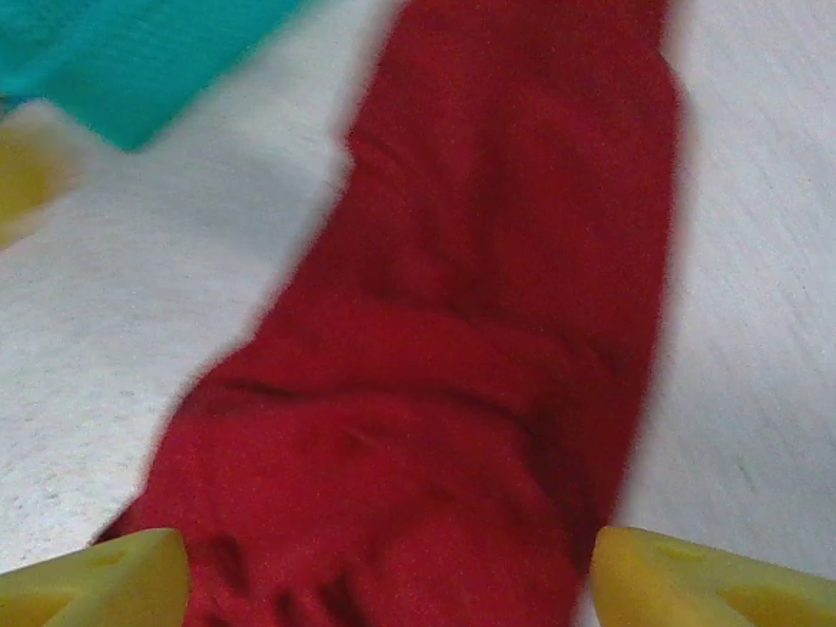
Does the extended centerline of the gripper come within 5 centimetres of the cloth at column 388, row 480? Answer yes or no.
no
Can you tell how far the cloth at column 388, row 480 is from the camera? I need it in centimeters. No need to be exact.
approx. 25 centimetres
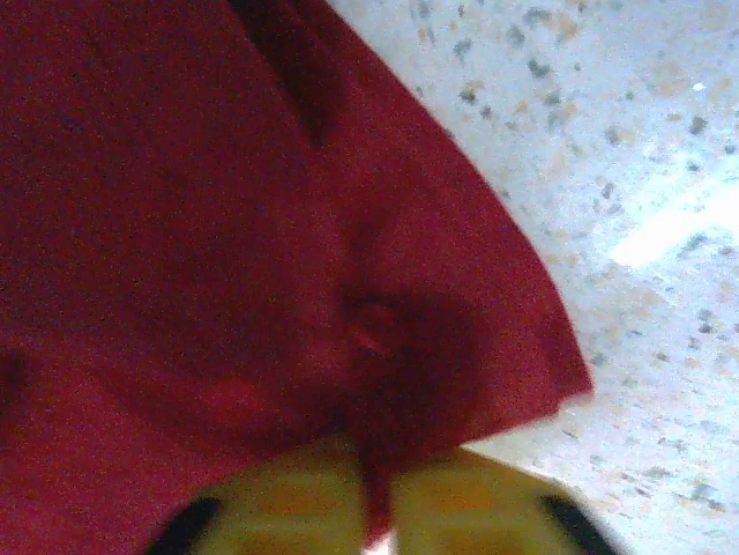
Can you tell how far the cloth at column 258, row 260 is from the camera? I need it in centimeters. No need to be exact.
approx. 8 centimetres
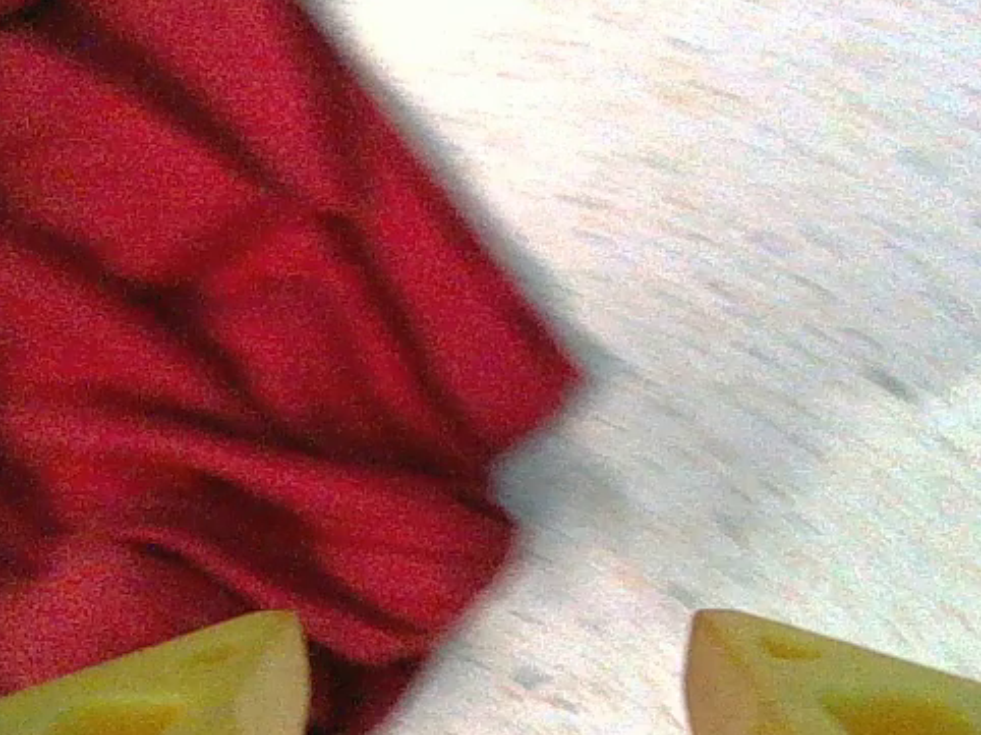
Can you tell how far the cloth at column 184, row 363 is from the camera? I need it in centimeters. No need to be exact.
approx. 15 centimetres
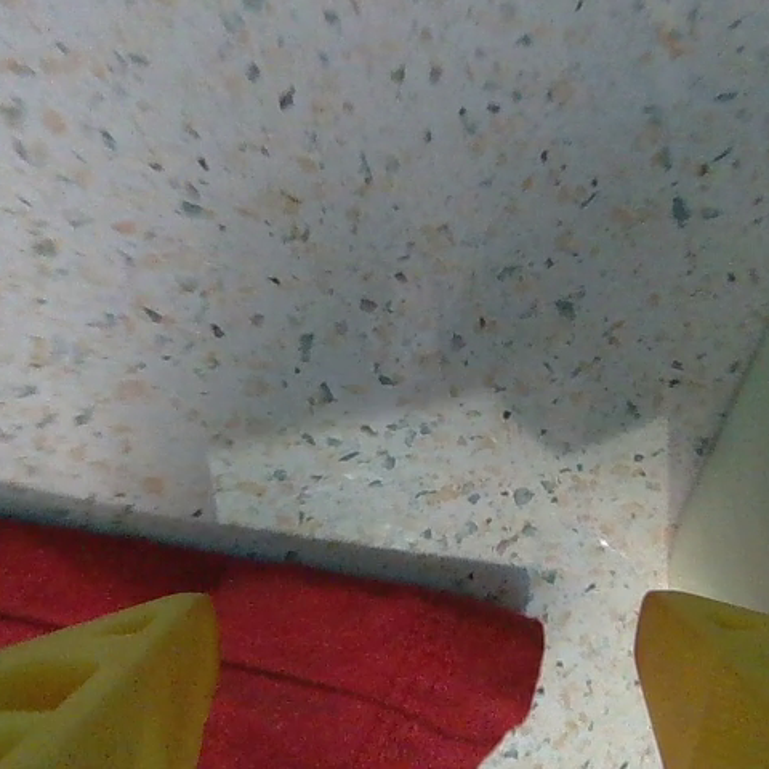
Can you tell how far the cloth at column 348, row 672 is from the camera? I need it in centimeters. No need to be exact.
approx. 11 centimetres
